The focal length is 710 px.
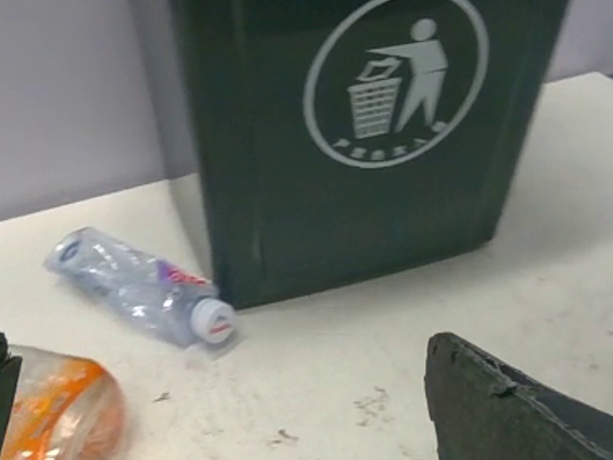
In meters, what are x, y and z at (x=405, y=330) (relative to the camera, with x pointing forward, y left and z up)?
(0.566, -0.077, -0.080)

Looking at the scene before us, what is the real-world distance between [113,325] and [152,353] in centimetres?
4.8

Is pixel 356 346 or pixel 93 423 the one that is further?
pixel 356 346

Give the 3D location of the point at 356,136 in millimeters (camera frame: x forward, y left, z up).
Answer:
(494, -33, 64)

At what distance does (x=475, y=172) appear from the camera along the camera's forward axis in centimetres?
56.6

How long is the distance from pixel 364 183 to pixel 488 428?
420mm

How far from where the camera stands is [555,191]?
717 mm

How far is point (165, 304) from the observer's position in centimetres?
54.9

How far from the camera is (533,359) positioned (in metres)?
0.542

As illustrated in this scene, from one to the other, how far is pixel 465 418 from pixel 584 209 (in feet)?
2.029

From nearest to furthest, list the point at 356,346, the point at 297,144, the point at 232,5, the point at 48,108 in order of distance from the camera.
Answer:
the point at 232,5 < the point at 297,144 < the point at 356,346 < the point at 48,108

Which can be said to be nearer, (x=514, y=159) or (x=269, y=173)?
(x=269, y=173)

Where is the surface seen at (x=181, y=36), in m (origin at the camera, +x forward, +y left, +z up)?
(0.415, 0.074, 0.113)

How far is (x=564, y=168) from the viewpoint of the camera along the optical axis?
29.49 inches

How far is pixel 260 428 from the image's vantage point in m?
0.488

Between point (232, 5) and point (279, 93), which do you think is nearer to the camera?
point (232, 5)

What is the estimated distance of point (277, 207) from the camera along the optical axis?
0.515 metres

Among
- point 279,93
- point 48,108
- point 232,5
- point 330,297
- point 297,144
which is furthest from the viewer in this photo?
point 48,108

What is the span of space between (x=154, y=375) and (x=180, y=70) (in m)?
0.230

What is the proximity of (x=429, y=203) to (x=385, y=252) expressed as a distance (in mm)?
55

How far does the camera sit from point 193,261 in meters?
0.629

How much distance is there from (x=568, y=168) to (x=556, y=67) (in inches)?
8.11

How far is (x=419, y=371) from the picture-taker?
20.96 inches
